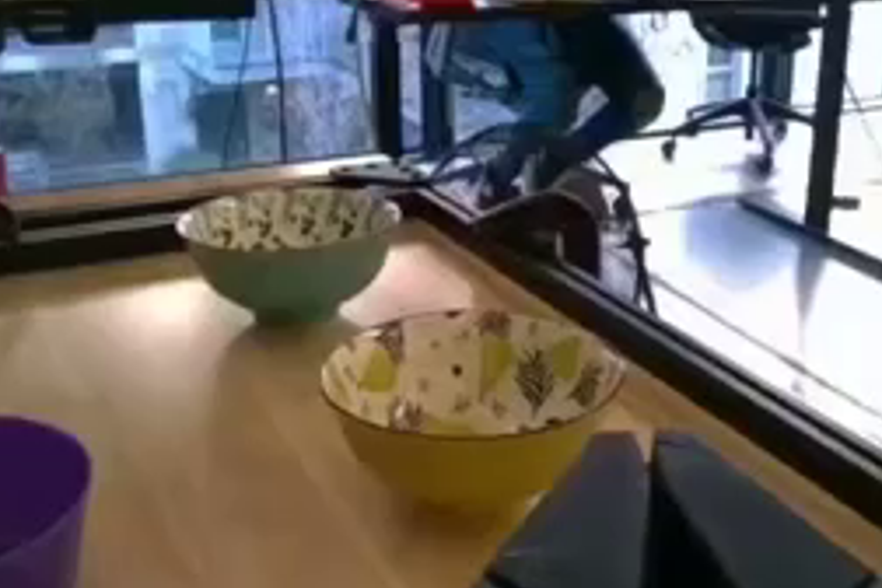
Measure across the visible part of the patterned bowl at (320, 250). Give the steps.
Physical size ≈ 10.3 cm
Edge pixels: (190, 255), (386, 255)
Size in the image = 386 - 190 = 196 px
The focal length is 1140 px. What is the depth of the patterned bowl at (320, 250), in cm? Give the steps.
Depth = focal length * physical size / size in the image = 1140 * 10.3 / 196 = 59.9 cm
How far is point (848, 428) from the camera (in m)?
0.496
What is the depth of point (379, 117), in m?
2.799
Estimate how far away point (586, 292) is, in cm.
64.7
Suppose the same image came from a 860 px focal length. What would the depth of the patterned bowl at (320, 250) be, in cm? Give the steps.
Depth = focal length * physical size / size in the image = 860 * 10.3 / 196 = 45.2 cm
